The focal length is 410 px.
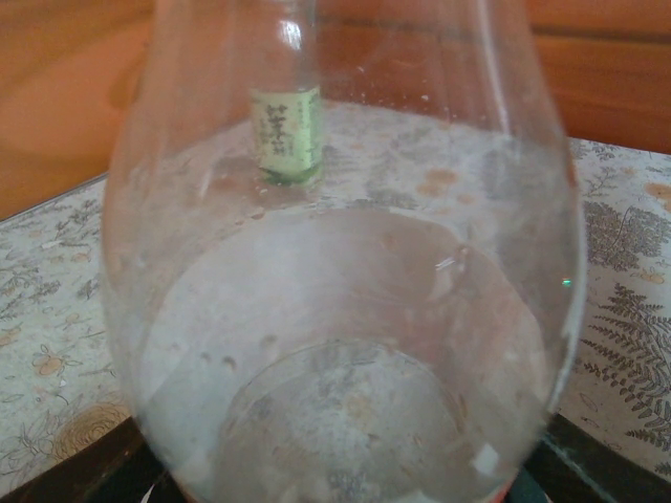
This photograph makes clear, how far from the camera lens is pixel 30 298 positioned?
0.303 m

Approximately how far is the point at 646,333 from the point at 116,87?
1.932 ft

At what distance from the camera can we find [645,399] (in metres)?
0.236

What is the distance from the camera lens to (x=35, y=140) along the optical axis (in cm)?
43.4

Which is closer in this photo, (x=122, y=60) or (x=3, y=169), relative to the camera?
(x=3, y=169)

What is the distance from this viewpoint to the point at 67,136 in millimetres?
462

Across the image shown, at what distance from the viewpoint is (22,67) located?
407 mm

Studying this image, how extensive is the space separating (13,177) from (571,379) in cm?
53.8

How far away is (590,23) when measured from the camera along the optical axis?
1.741ft

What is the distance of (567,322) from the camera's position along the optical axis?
285 millimetres

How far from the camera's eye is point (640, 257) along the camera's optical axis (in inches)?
13.67

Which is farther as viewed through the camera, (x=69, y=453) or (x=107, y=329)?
(x=107, y=329)

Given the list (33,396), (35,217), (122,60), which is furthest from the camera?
(122,60)

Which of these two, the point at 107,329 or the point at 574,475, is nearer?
the point at 574,475

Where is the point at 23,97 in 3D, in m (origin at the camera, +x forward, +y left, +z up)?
(0.415, 0.320, 0.157)

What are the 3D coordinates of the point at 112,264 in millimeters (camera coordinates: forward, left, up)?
(329, 181, -11)

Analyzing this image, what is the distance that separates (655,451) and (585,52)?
1.742 ft

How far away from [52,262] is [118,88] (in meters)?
0.267

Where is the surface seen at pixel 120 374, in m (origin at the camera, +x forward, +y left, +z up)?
(0.247, 0.132, -0.075)

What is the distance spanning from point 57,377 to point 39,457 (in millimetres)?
52

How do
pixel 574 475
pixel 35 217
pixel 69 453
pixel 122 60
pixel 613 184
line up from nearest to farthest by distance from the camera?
pixel 574 475 < pixel 69 453 < pixel 35 217 < pixel 613 184 < pixel 122 60

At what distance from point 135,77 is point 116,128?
0.070m

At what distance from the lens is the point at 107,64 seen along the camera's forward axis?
479 mm
